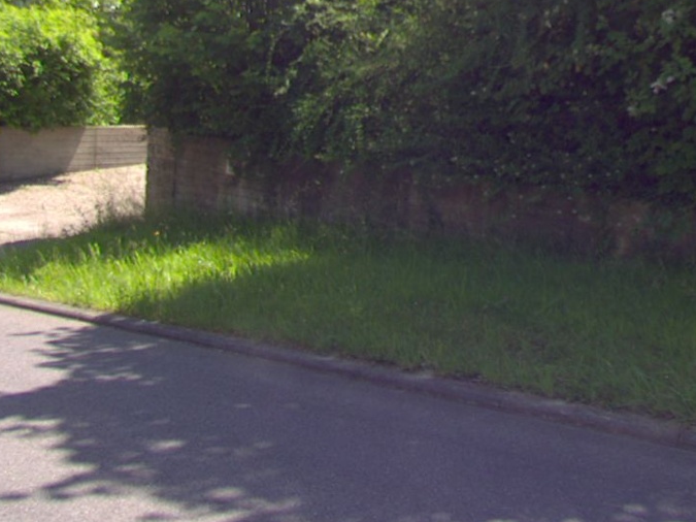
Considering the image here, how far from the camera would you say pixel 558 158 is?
856 centimetres

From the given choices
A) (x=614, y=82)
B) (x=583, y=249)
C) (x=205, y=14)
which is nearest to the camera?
(x=614, y=82)

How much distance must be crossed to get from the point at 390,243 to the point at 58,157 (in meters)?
10.2

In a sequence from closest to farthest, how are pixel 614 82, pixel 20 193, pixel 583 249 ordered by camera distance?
pixel 614 82
pixel 583 249
pixel 20 193

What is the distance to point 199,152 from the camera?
12107mm

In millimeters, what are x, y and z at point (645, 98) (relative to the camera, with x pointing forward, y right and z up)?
(7391, 2183, 1154)

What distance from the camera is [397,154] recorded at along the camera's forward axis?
32.0 feet

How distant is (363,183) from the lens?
10269 millimetres

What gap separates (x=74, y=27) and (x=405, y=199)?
912 centimetres

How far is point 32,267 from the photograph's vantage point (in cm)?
987

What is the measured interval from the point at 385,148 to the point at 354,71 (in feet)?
2.83

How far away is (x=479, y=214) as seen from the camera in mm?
9225

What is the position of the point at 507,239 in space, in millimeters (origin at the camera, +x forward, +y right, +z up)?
(8663, 1348, 181)

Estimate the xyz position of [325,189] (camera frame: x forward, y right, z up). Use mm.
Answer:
(10621, -226, 726)

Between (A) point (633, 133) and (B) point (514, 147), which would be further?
(B) point (514, 147)

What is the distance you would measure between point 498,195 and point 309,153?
214 centimetres

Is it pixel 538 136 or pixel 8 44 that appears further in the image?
pixel 8 44

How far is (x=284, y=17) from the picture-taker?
10.4 metres

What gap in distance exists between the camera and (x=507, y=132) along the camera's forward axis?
9.27 m

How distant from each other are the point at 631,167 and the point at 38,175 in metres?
12.1

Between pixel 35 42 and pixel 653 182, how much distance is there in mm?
11979

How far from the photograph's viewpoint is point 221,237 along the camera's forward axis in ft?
33.7
